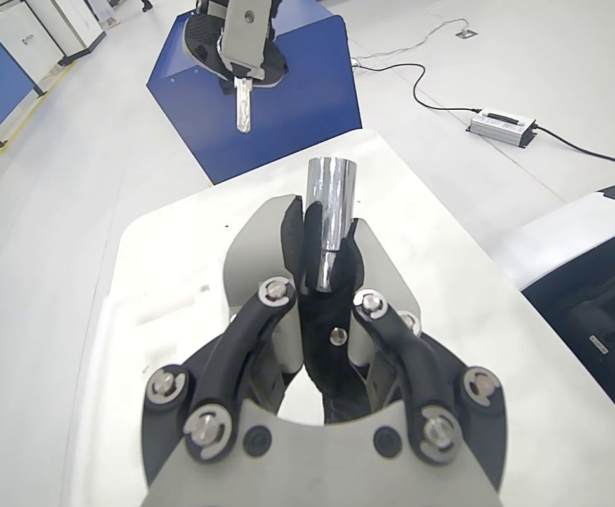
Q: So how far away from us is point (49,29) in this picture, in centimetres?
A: 434.4 centimetres.
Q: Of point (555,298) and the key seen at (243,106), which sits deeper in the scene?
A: Point (555,298).
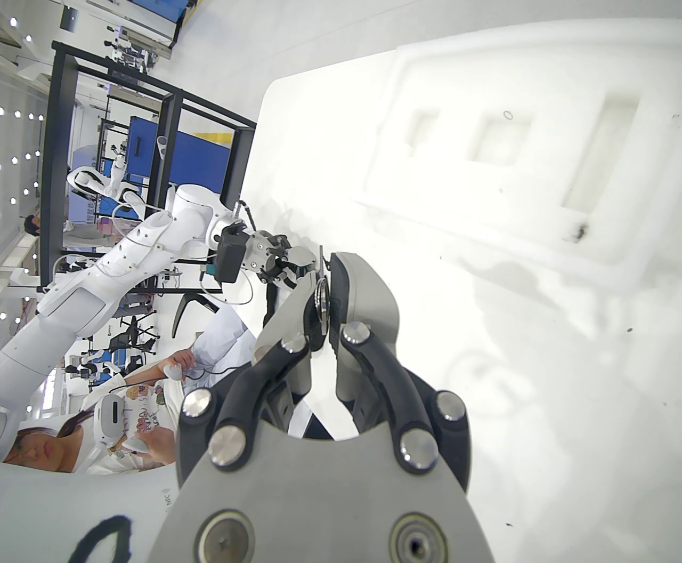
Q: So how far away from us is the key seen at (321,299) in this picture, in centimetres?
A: 11.5 centimetres.
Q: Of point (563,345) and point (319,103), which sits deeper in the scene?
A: Point (319,103).
